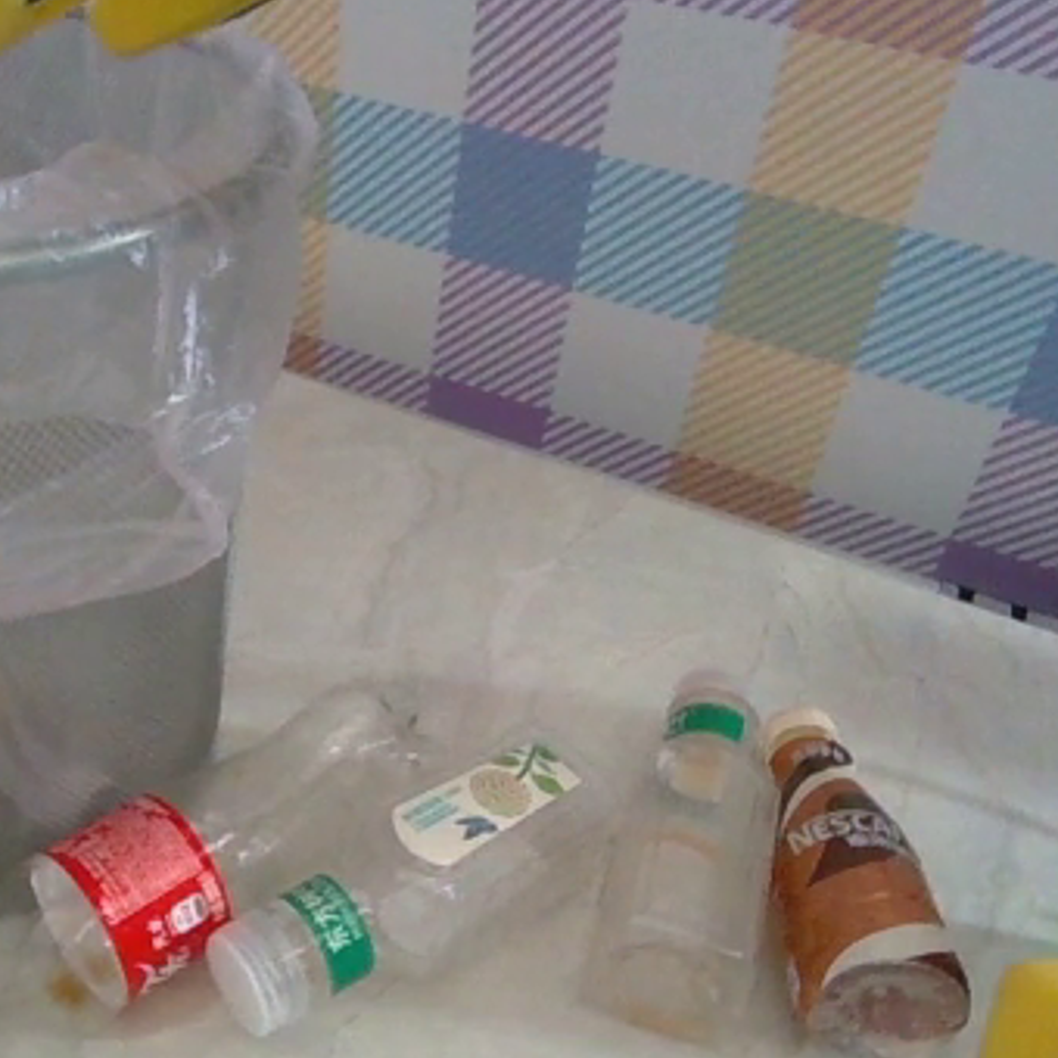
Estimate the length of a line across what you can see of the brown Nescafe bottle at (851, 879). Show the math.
Real size ≈ 5.3 cm
Endpoints: (778, 909), (914, 855)
Size in pixels = √((914 - 778)² + (909 - 855)²) = 146 px
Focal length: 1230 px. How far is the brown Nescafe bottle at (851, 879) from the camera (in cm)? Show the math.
Distance from the camera = focal length · real size / size in pixels = 1230 · 5.3 / 146 = 44.7 cm
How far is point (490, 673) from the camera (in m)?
0.60
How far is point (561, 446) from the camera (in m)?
0.84
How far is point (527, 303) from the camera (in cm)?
79.4
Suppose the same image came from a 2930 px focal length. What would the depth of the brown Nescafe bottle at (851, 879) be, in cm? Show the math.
Distance from the camera = focal length · real size / size in pixels = 2930 · 5.3 / 146 = 106.4 cm
